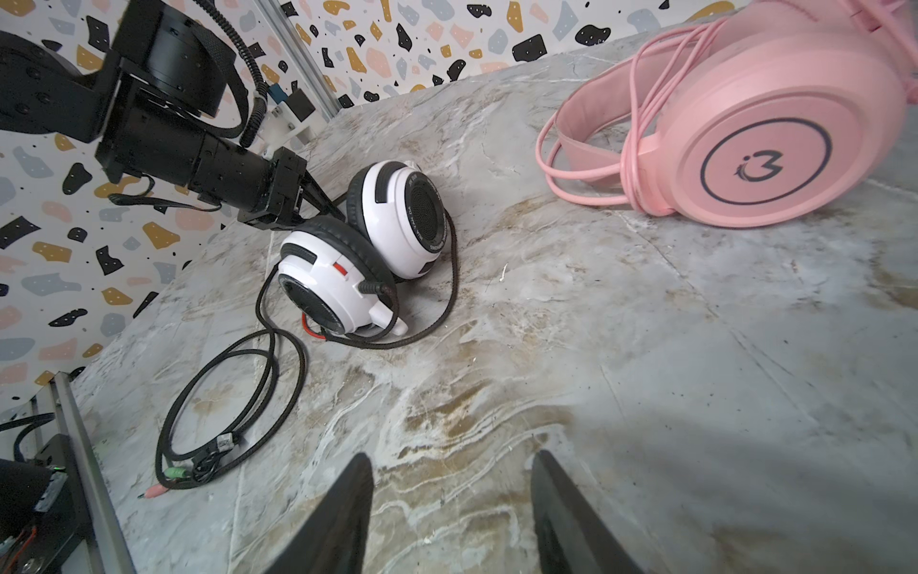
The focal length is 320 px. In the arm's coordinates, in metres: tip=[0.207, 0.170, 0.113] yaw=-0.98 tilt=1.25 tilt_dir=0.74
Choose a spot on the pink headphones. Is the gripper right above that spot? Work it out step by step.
Pink headphones: pixel (779, 90)
Spot straight below the gripper: (529, 526)
Offset right in the image ≈ 0.164 m
Offset up in the image ≈ 0.137 m
Image right, in the arm's axes = (cos(yaw), sin(yaw)) = (cos(-0.98), sin(-0.98)) = (0.557, -0.830)
Image up, in the arm's axes = (-sin(yaw), cos(yaw)) = (0.830, 0.557)
Move = offset right × image right + offset up × image up = 0.164 × (0.557, -0.830) + 0.137 × (0.830, 0.557) = (0.205, -0.060) m
New position = tip + move = (0.207, 0.170) + (0.205, -0.060) = (0.412, 0.110) m
Length of the move = √(0.205² + (-0.060)²) = 0.214 m
Lined up (within 0.02 m)? 0.214 ≥ 0.02, so no
